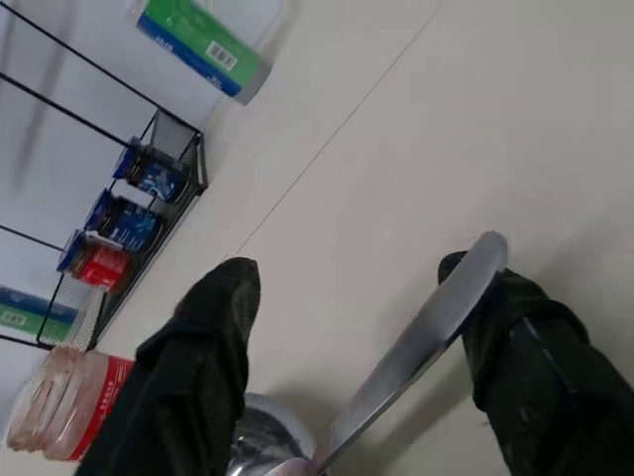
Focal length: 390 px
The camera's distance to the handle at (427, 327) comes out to 0.08 metres.
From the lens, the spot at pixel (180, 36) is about 0.40 metres away.
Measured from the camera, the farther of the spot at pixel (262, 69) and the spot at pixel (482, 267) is the spot at pixel (262, 69).
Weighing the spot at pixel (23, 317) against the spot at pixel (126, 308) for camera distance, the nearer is the spot at pixel (126, 308).
